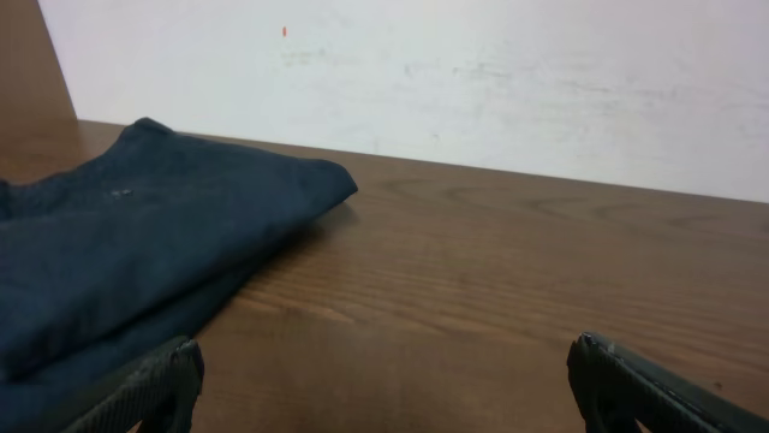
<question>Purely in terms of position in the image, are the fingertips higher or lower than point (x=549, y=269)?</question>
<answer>lower</answer>
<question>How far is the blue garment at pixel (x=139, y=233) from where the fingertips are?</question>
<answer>roughly 23.7 cm</answer>
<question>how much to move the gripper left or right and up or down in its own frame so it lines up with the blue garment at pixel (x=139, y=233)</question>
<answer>left by 16.7 cm; down by 5.4 cm</answer>
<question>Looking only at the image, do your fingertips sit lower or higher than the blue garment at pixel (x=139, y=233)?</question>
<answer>lower</answer>
